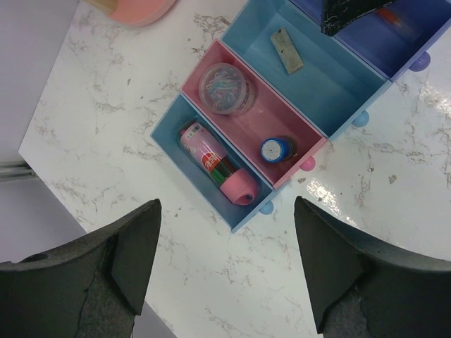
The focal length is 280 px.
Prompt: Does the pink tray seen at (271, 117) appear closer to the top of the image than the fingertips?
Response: Yes.

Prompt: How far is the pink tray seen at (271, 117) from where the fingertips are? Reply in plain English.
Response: It's 24.0 cm.

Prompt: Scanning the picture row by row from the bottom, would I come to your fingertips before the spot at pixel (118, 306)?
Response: No.

